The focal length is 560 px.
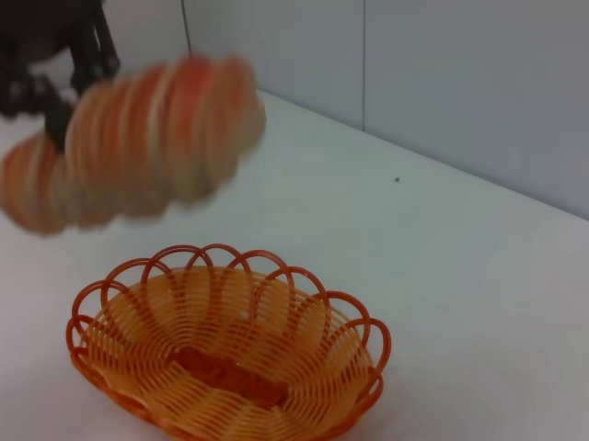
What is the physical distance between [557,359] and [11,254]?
0.400 meters

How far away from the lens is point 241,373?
0.313 meters

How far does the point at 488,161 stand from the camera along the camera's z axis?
1.654 ft

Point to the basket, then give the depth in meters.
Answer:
(222,322), 0.341 meters

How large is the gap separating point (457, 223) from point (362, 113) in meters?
0.222

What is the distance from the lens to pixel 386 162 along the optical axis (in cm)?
55.7

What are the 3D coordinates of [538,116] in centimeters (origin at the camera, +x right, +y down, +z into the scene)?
(18.9, -8.4, 44.7)

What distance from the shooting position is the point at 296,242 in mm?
438

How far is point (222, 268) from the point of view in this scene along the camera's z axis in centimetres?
34.8

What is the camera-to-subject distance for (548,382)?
304 millimetres

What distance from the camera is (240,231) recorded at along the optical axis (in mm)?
459

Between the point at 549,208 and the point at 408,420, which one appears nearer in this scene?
the point at 408,420

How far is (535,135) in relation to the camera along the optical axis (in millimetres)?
456

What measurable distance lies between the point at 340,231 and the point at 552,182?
0.178 m

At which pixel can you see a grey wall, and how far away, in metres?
(460, 73), 0.494 metres

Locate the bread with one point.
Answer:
(138,143)

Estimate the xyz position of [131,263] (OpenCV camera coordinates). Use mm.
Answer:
(-114, 28, 376)

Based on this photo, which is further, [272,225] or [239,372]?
[272,225]

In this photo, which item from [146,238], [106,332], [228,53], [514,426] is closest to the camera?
[514,426]

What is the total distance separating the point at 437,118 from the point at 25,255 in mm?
382
